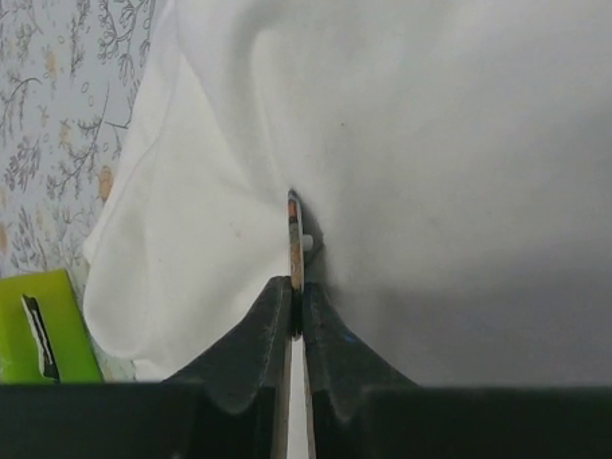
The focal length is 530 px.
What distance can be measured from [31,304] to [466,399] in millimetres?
337

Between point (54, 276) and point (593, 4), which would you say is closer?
point (593, 4)

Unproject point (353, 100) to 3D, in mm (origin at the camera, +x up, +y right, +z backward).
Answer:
(37, 13, -150)

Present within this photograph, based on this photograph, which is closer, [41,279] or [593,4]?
[593,4]

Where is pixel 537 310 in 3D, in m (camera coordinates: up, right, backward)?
(-0.018, 0.053, -0.120)

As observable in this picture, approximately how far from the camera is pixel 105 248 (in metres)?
0.233

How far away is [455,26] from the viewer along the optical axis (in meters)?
0.127

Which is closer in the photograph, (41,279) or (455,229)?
(455,229)

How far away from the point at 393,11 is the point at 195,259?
0.110 metres

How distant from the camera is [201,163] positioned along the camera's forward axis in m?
0.188

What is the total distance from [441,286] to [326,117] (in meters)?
0.058

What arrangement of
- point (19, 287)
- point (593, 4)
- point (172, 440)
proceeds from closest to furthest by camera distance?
point (172, 440), point (593, 4), point (19, 287)

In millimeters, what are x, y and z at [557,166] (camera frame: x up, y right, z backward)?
(14, 54, -114)

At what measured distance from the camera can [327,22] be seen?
0.487ft

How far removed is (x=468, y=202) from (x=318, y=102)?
54 mm

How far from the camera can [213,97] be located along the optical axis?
0.168m

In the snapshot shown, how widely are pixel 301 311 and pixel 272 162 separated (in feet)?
0.201

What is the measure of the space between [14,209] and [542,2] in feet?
1.432

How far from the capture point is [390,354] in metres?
0.153

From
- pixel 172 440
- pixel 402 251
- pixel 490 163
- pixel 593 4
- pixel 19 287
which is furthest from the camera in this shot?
pixel 19 287

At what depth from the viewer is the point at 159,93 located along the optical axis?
0.763ft

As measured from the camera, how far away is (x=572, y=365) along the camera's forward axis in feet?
0.379

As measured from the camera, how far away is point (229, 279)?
18.7 centimetres
